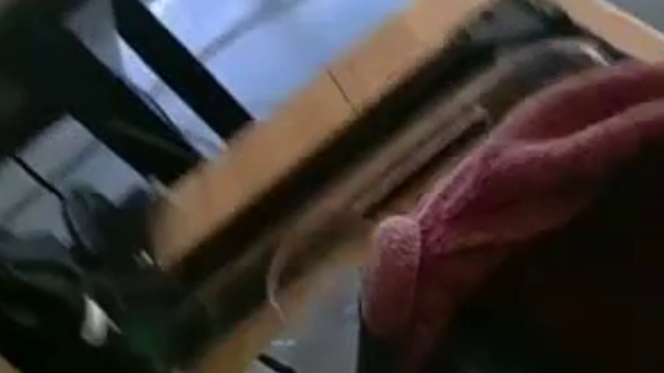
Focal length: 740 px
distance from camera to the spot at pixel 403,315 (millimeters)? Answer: 88 mm.
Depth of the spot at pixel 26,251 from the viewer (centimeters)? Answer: 45.2 cm.
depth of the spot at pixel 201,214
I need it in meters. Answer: 0.568 m.
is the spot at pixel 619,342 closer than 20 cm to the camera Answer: Yes.
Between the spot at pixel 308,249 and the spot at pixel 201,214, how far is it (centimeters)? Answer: 12.1 cm.
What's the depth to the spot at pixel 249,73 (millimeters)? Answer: 2655 mm.
